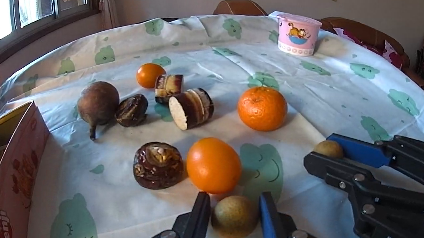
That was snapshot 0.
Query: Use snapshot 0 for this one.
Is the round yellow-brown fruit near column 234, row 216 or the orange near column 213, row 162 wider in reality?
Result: the orange
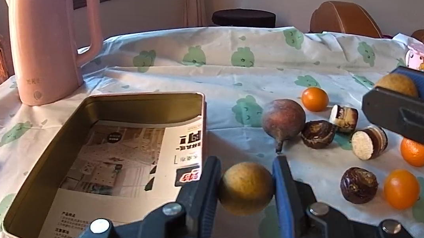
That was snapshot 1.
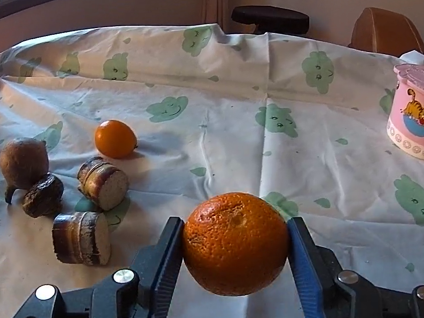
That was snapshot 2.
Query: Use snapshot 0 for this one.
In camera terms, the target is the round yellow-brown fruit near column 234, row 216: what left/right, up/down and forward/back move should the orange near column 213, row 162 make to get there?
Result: 0.013 m right, 0.027 m down, 0.019 m back
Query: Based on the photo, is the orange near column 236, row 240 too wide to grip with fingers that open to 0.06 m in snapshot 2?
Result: no
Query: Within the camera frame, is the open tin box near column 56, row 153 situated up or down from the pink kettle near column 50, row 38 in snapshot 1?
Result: down
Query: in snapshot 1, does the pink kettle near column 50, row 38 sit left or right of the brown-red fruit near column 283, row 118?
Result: left
